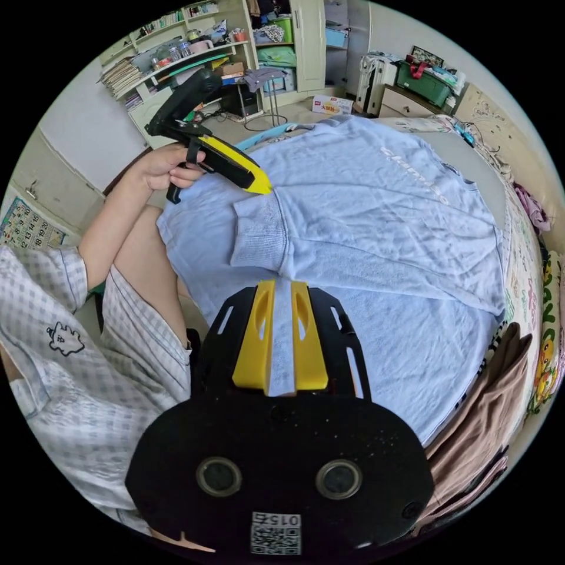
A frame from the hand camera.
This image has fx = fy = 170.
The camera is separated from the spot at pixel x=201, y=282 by 26 cm.
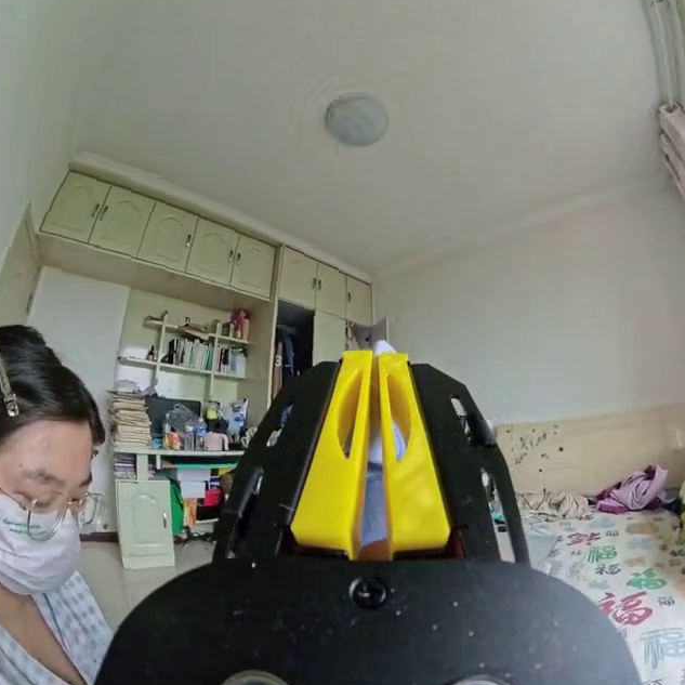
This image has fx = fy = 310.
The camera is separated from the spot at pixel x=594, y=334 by 231 cm.
